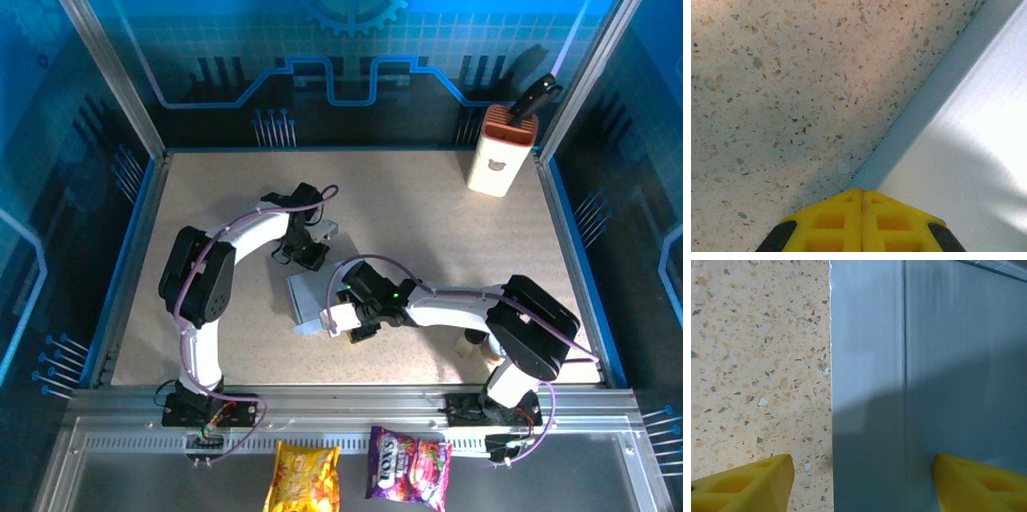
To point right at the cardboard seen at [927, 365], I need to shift 3.1 cm to the right and 3.8 cm up.
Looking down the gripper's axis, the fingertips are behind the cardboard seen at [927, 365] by 2.6 cm.
